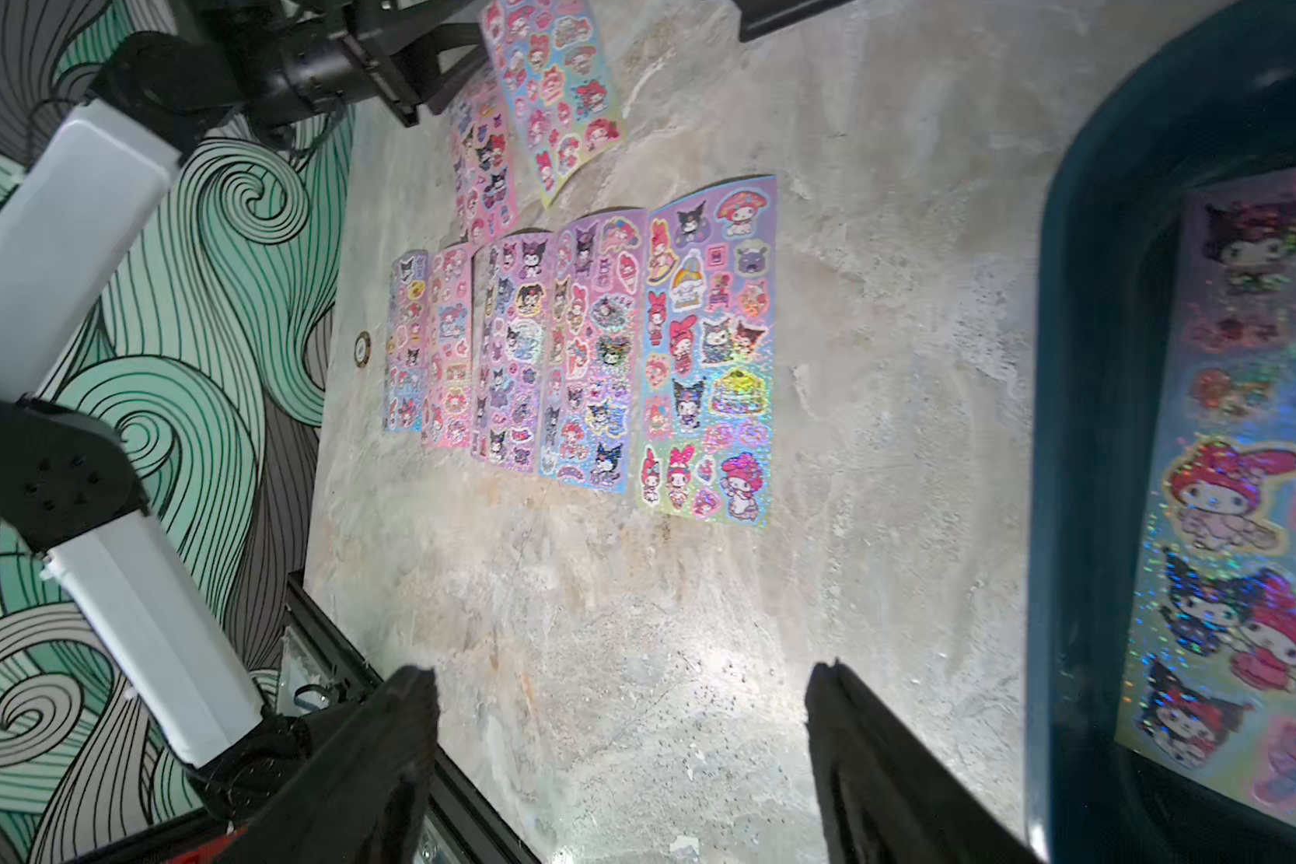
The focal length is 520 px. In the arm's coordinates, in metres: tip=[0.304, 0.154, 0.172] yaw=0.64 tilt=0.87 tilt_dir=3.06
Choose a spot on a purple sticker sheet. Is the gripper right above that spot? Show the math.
Purple sticker sheet: at (1231, 706)
Where the gripper would land: (885, 545)
Gap right in the picture: about 0.093 m
Gap up in the picture: about -0.029 m
Picture right, in the arm's axes = (cos(yaw), sin(yaw)) = (cos(0.64), sin(0.64)) = (0.802, 0.597)
Picture up, in the arm's axes = (-sin(yaw), cos(yaw)) = (-0.597, 0.802)
Move = gap right * picture right + gap up * picture up = 0.093 * (0.802, 0.597) + (-0.029) * (-0.597, 0.802) = (0.092, 0.032) m
Goal = tip + move = (0.304, 0.154) + (0.092, 0.032) = (0.396, 0.186) m
Length of the move = sqrt(0.092^2 + 0.032^2) = 0.097 m
Lined up (within 0.02 m)? 0.097 >= 0.02, so no
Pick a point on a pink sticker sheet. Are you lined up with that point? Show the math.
Pink sticker sheet: at (599, 246)
Where the gripper would land: (885, 545)
Gap right in the picture: about -0.163 m
Gap up in the picture: about 0.153 m
Picture right, in the arm's axes = (cos(yaw), sin(yaw)) = (cos(0.64), sin(0.64)) = (0.802, 0.597)
Picture up, in the arm's axes = (-sin(yaw), cos(yaw)) = (-0.597, 0.802)
Move = gap right * picture right + gap up * picture up = -0.163 * (0.802, 0.597) + 0.153 * (-0.597, 0.802) = (-0.222, 0.025) m
Goal = tip + move = (0.304, 0.154) + (-0.222, 0.025) = (0.082, 0.179) m
Length of the move = sqrt((-0.222)^2 + 0.025^2) = 0.223 m
Lined up (within 0.02 m)? 0.223 >= 0.02, so no
